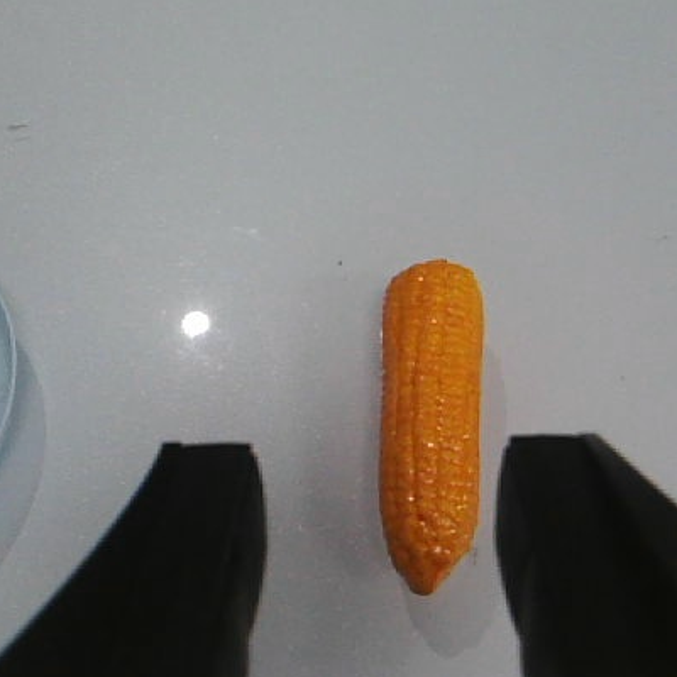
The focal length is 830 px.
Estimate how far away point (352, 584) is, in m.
0.324
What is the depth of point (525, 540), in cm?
10.0
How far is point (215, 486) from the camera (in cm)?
10.2
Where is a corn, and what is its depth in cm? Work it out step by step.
Position in the image: (430, 405)
Opposite edges: (426, 593), (434, 261)
Size in pixels = √((434 − 426)² + (593 − 261)²) = 332 px
Physical size ≈ 13.4 cm
Distance = focal length × physical size / size in pixels = 830 × 13.4 / 332 = 33.5 cm
